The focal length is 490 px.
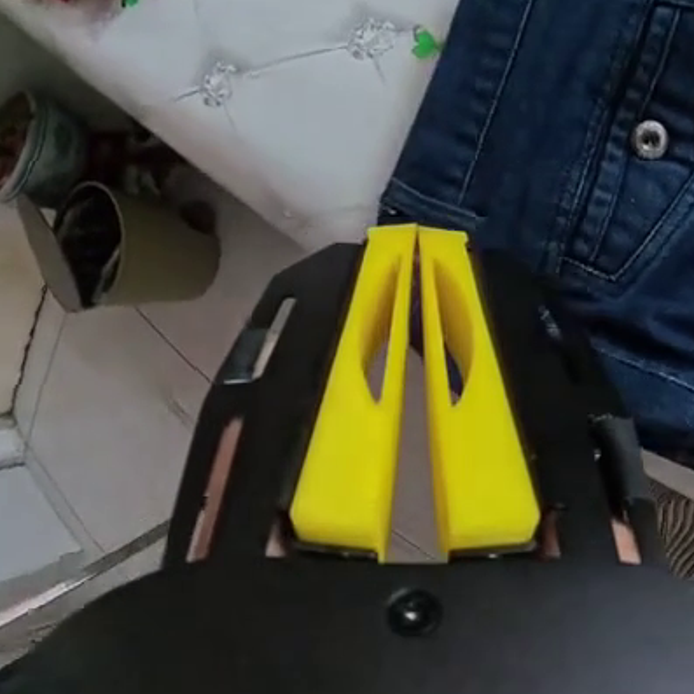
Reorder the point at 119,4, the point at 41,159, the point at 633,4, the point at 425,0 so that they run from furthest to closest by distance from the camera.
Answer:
the point at 41,159, the point at 119,4, the point at 425,0, the point at 633,4

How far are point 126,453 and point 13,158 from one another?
0.969m

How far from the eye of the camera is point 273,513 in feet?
0.233

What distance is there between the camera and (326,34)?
281 millimetres

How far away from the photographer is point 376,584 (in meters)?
0.058

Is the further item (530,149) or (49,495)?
(49,495)

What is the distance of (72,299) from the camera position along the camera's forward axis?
96.6 cm

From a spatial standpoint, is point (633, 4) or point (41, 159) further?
point (41, 159)

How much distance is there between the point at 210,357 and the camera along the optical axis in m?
1.350

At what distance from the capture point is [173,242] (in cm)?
113.5

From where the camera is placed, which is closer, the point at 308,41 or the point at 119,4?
the point at 308,41

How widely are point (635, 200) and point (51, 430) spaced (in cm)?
200.4

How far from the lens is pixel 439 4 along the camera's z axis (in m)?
0.252

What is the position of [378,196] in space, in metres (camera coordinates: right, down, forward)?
(0.017, -0.086, 0.273)

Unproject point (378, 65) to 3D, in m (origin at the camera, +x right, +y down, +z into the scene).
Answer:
(0.016, -0.171, 0.268)

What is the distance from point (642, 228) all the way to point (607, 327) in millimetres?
53

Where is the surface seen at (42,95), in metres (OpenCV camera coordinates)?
(-0.722, -0.519, 0.918)

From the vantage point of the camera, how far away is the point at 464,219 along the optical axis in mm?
240

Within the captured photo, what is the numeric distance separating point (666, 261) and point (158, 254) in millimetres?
1076

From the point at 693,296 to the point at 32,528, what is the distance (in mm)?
2126

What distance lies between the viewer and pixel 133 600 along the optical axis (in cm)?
5.9

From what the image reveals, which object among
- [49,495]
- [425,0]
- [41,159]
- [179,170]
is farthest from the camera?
[49,495]

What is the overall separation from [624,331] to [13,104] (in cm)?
124.1
